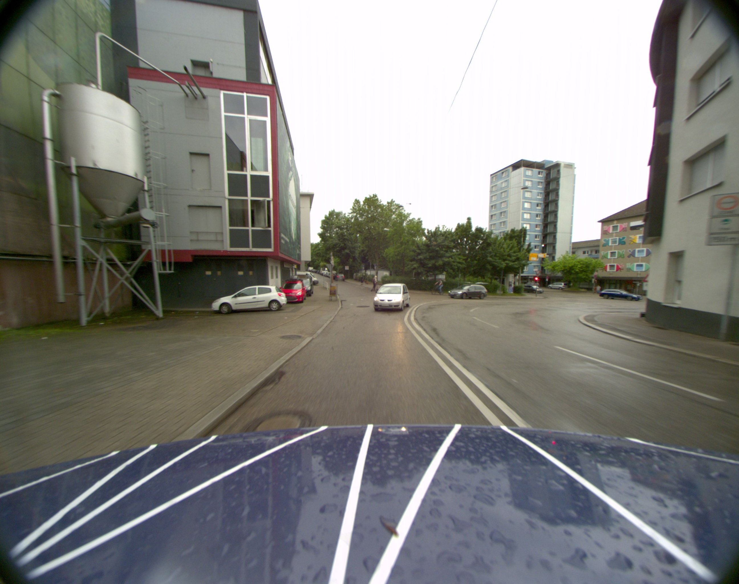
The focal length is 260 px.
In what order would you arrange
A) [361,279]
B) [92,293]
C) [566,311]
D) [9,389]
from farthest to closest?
[361,279] → [566,311] → [92,293] → [9,389]

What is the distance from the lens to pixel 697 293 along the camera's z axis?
8417mm

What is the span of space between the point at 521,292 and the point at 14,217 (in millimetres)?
46559

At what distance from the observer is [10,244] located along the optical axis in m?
9.54

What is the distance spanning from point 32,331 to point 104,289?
9.19 ft

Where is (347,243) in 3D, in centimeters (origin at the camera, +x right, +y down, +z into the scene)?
(-551, -1221, 6196)

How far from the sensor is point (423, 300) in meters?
21.9

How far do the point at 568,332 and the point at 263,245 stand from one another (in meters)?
15.7

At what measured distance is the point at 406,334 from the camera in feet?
27.9

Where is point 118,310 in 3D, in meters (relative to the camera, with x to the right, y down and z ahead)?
(-13.85, 0.88, 14.22)

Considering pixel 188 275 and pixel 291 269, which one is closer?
pixel 188 275

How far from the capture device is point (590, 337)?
8.22 meters

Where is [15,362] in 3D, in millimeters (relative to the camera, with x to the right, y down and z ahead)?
(-7677, 1466, 5604)

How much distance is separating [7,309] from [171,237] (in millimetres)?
7020

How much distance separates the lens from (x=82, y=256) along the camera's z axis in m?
10.3

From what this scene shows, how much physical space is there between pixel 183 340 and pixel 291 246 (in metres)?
14.4

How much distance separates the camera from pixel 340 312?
604 inches

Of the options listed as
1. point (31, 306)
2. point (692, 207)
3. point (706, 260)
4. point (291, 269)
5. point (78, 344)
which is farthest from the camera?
point (291, 269)

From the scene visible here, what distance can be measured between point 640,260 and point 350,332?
226ft

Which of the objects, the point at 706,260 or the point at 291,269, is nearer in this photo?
the point at 706,260

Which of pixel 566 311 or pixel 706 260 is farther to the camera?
pixel 566 311

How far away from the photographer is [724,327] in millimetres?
7320

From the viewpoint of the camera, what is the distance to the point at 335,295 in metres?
22.0
